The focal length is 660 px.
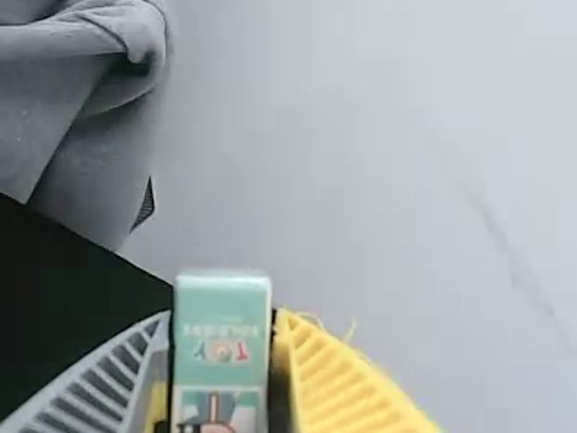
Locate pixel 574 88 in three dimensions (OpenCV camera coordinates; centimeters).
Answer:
(37.0, -16.7, 88.6)

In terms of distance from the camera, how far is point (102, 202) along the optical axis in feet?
2.009

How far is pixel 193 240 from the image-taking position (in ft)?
3.972

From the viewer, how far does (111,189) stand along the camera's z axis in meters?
0.609

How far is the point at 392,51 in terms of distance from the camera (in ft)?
3.612

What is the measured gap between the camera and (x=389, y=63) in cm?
109.5

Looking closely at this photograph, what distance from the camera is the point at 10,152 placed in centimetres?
52.6

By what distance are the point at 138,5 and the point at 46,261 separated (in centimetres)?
20.8

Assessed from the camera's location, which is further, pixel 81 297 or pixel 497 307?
pixel 497 307

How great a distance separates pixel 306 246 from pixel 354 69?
324 mm

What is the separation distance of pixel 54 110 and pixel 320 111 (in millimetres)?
672

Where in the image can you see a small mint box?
(219, 388)

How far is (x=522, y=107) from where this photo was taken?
920 millimetres

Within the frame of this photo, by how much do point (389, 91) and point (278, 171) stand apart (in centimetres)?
23.1

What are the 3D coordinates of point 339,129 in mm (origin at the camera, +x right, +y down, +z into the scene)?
(85, -144, 1103)

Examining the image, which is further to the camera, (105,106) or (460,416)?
(460,416)

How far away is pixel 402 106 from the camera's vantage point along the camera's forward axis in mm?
1043

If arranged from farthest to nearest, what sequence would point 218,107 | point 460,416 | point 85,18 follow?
1. point 218,107
2. point 460,416
3. point 85,18
